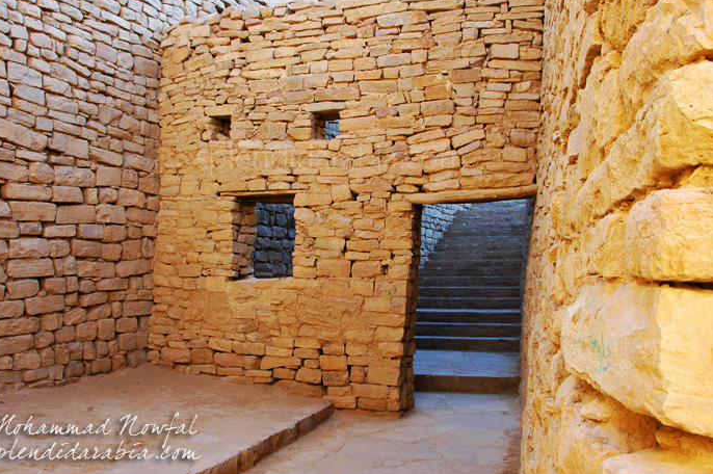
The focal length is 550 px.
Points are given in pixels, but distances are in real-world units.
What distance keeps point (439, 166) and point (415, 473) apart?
2.66m

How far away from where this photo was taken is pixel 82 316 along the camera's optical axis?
220 inches

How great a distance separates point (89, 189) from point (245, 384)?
8.41ft

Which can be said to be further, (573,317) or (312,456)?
(312,456)

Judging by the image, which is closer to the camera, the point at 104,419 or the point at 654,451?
the point at 654,451

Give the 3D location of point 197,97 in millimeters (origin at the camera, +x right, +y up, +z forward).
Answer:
(-1771, 1562, 6169)

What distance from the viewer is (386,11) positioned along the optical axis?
545 cm

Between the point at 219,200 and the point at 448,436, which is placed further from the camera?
the point at 219,200

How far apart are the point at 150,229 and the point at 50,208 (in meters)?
1.15

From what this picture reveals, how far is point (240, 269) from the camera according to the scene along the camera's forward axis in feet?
19.8

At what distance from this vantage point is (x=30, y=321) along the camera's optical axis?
5.15 meters

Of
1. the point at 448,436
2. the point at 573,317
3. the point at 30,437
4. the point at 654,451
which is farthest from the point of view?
the point at 448,436

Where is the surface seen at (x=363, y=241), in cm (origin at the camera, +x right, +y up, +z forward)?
(7, -4, 540)

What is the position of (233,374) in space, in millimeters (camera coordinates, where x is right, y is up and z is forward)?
(-1293, -1443, 5833)

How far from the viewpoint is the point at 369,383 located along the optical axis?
5336 mm

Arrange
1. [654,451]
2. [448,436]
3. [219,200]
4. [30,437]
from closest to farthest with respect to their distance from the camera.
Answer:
[654,451] < [30,437] < [448,436] < [219,200]

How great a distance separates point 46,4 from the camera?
5274mm

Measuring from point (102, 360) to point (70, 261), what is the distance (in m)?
1.10

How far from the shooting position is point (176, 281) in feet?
20.1

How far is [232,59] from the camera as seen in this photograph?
237 inches

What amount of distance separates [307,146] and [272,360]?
87.2 inches

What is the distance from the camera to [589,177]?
1.37 metres

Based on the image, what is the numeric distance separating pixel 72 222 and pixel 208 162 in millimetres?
1492
